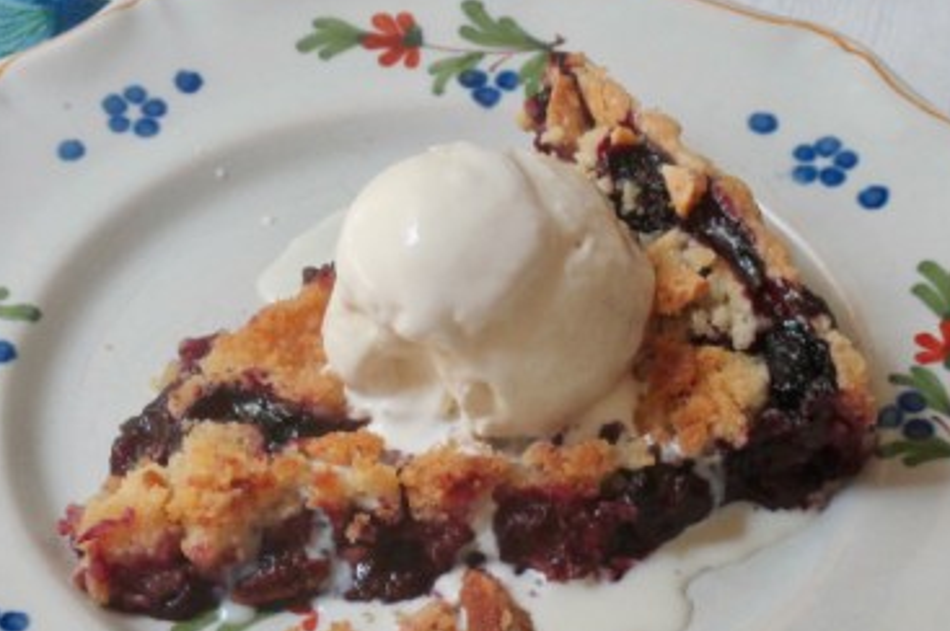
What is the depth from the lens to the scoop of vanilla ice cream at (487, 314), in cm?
56.1
